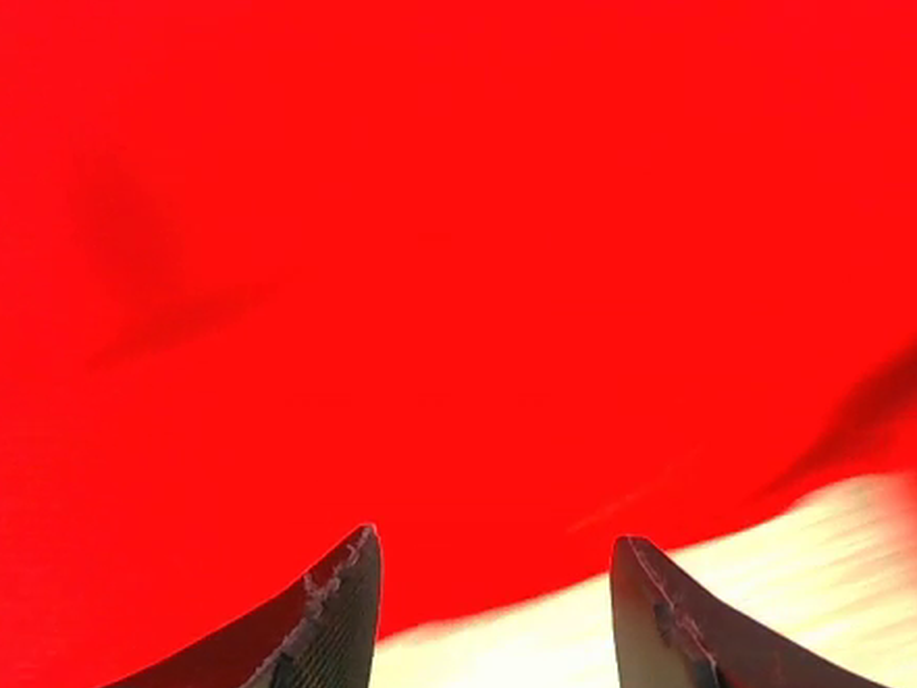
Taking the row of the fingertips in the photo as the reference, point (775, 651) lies below it.
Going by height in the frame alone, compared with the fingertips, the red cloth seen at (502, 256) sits higher.
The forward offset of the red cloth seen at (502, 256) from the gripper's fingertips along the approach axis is 10.4 centimeters.
